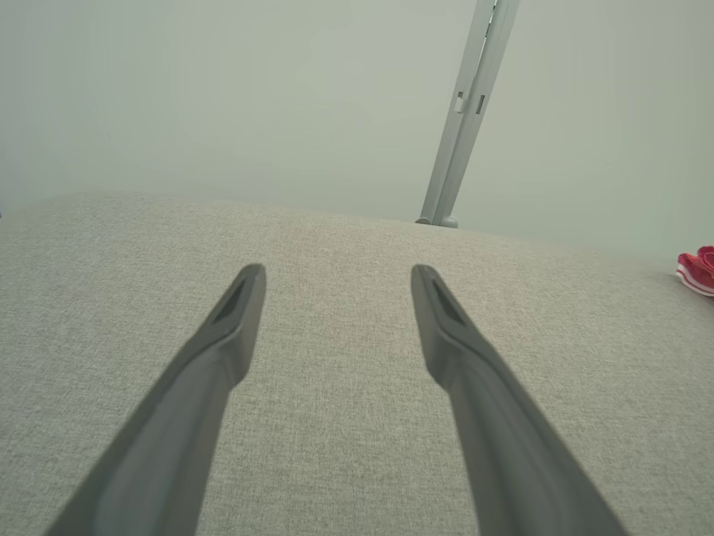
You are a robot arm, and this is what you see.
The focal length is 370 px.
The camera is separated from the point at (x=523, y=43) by 25.9 in.
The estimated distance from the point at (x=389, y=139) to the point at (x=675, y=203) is 27.0 in.
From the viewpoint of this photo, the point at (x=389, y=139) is 28.7 in away.
